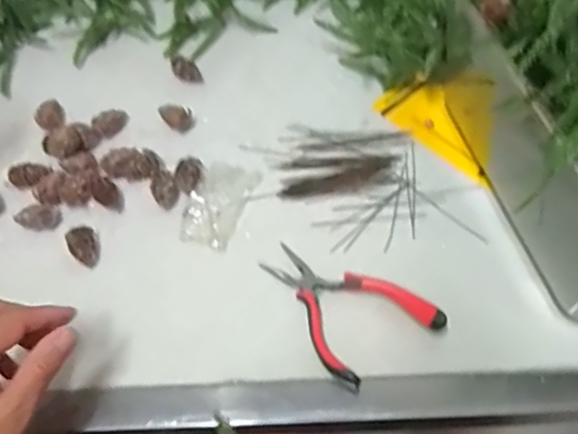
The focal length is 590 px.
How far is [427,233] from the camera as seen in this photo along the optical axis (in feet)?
1.653

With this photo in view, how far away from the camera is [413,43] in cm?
54.1

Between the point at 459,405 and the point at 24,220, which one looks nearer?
the point at 459,405

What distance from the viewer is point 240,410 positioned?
42.4 cm

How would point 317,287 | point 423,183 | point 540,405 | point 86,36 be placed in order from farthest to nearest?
point 86,36
point 423,183
point 317,287
point 540,405

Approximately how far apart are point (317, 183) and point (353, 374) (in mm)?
187

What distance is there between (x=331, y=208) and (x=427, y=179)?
9.3 centimetres

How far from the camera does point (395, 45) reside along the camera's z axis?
0.549m

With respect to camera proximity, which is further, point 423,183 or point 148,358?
point 423,183

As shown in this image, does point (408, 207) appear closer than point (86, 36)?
Yes

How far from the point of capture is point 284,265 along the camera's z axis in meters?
0.487

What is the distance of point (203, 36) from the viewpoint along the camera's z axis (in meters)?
0.672

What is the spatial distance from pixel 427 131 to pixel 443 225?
0.110m

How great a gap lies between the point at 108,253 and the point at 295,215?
0.167 m

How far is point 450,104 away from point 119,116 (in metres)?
0.328

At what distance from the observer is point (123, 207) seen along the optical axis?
535 mm

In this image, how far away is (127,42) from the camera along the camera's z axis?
26.94 inches

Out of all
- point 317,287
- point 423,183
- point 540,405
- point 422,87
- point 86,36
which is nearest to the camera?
point 540,405

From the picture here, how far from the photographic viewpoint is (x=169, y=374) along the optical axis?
44.6 centimetres

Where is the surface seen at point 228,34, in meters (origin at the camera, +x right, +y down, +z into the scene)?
(-0.069, -0.207, 0.670)

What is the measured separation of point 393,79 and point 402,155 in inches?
3.29

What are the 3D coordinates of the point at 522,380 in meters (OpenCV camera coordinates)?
(0.168, 0.118, 0.424)

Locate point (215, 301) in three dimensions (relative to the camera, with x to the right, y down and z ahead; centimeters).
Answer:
(-6.0, 6.9, 48.1)
